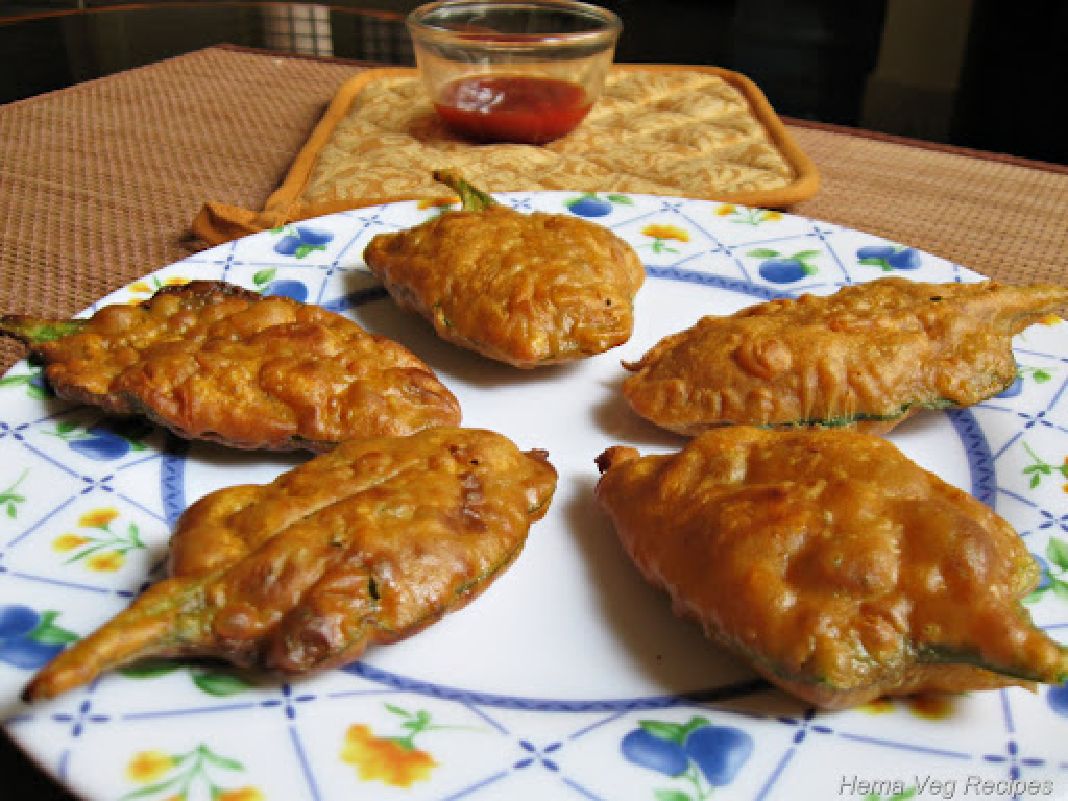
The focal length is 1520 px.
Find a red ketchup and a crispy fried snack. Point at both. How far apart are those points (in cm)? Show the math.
Red ketchup: at (514, 107), depth: about 56.0 cm
Crispy fried snack: at (328, 557), depth: about 32.3 cm
Offset in the image plane: about 14.6 cm
Depth offset = 56.0 - 32.3 = 23.7 cm
Distance = sqrt(offset in the image plane^2 + depth offset^2) = sqrt(14.6^2 + 23.7^2) = 27.8 cm
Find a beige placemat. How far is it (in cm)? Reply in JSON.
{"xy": [587, 159], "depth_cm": 55.3}
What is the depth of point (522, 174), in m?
0.54
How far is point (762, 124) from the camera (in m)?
0.58
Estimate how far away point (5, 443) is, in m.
0.37
